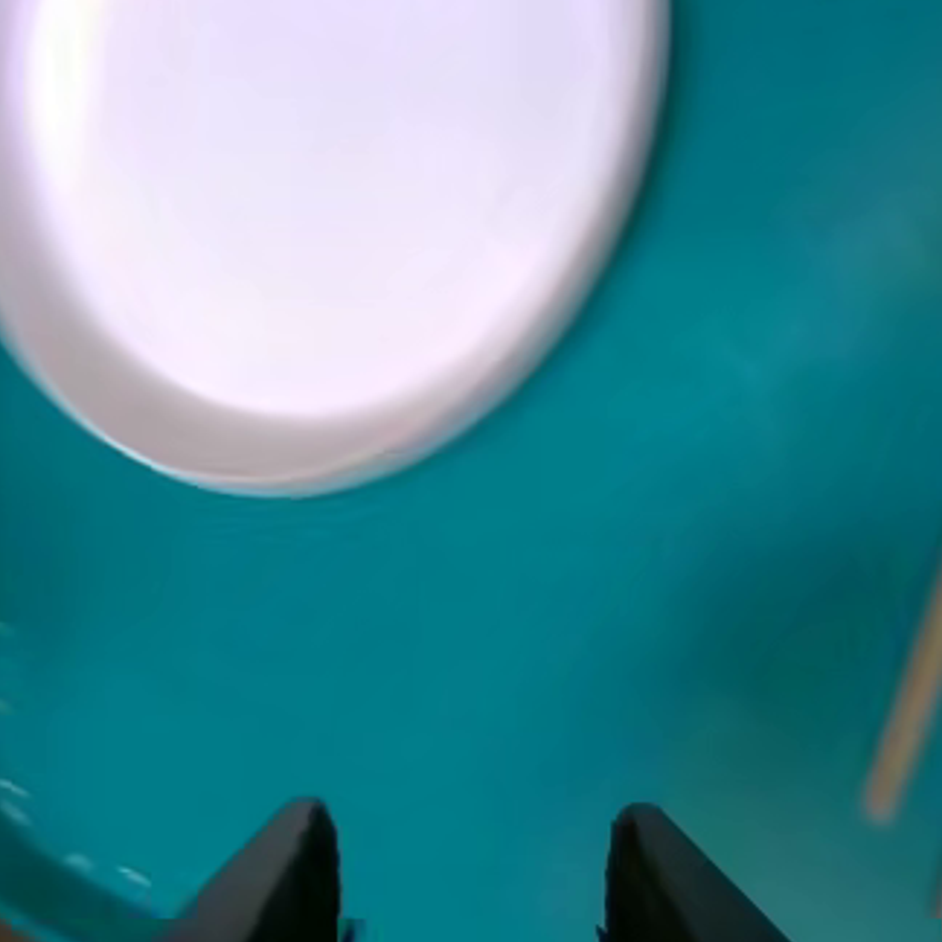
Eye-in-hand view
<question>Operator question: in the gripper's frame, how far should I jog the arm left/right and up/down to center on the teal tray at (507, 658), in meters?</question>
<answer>In the end effector's frame, pointing the fingers straight at the teal tray at (507, 658) calls for a shift of 0.008 m right and 0.051 m down.</answer>
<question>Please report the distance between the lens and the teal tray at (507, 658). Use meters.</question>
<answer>From where the picture was taken, the teal tray at (507, 658) is about 0.218 m away.</answer>
